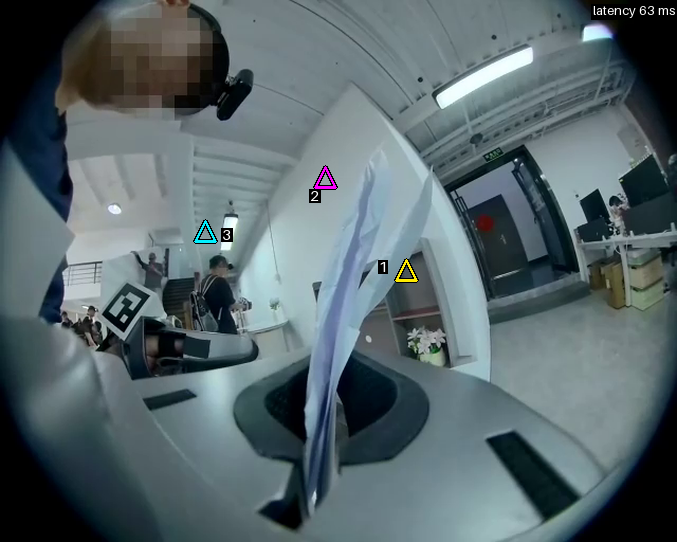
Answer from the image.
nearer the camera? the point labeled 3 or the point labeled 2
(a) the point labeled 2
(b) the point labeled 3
(a)
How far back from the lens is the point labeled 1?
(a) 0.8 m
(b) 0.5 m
(a)
